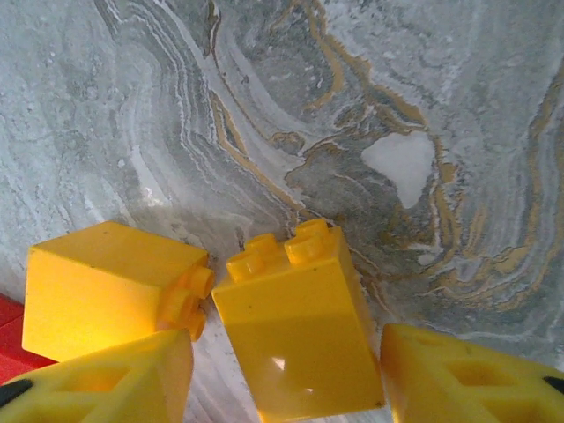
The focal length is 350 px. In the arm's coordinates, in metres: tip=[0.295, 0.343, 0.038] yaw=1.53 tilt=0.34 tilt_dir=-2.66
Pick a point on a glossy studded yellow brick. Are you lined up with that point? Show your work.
Glossy studded yellow brick: pixel (295, 326)
Spot straight below the gripper: (287, 342)
Gap right in the image ≈ 0.005 m
Gap up in the image ≈ 0.009 m
Image right, in the arm's axes = (cos(yaw), sin(yaw)) = (cos(1.53), sin(1.53)) = (0.041, 0.999)
Image up, in the arm's axes = (-sin(yaw), cos(yaw)) = (-0.999, 0.041)
Move = gap right × image right + gap up × image up = 0.005 × (0.041, 0.999) + 0.009 × (-0.999, 0.041) = (-0.009, 0.005) m
Goal = tip + move = (0.295, 0.343) + (-0.009, 0.005) = (0.286, 0.348) m
Distance to move = √((-0.009)² + 0.005²) = 0.010 m
Lined up (within 0.02 m)? 0.010 < 0.02, so yes
